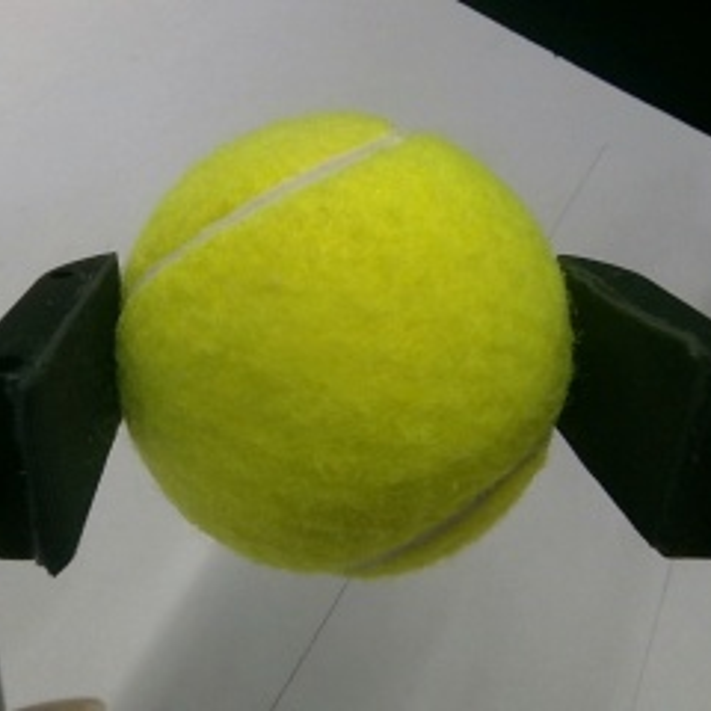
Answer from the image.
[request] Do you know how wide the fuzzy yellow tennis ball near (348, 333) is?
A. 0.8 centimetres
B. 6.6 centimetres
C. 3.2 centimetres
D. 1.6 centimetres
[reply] B. 6.6 centimetres
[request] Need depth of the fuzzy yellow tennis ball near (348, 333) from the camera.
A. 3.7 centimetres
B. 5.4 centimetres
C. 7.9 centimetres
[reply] C. 7.9 centimetres
